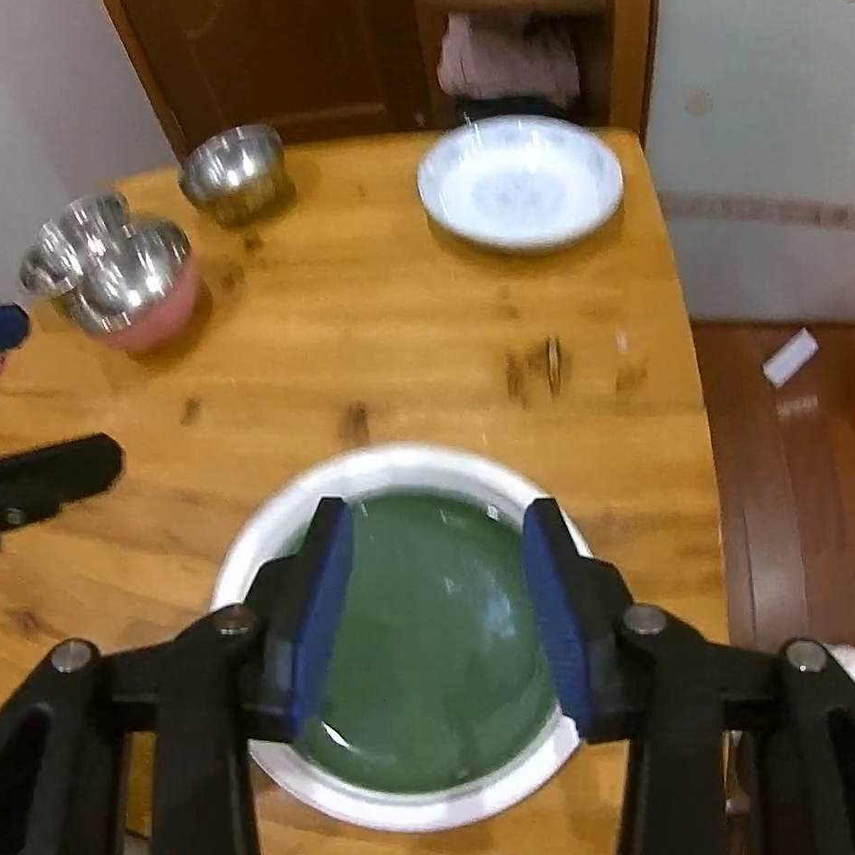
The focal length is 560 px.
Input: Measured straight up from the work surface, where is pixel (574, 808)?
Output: 0.0 inches
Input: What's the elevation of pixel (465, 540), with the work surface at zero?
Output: 0.6 inches
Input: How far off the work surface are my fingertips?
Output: 7.9 inches
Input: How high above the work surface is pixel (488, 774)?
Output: 0.7 inches
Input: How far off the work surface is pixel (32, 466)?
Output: 9.2 inches
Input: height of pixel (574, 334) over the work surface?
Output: 0.0 inches
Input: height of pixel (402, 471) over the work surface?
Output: 0.7 inches
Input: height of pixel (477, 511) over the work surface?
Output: 0.7 inches
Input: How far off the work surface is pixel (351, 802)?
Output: 0.6 inches
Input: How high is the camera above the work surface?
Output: 12.9 inches
